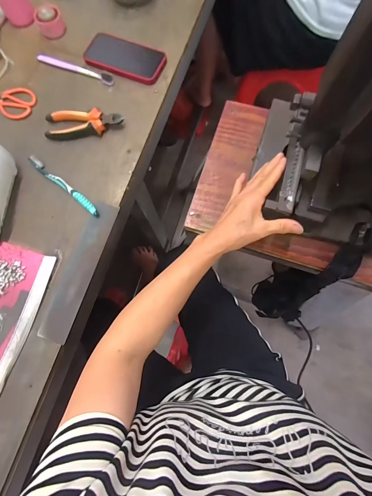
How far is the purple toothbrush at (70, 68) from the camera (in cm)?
53.5
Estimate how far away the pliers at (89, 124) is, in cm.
49.3
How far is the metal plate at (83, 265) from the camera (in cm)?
43.7
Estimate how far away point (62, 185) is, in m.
0.458
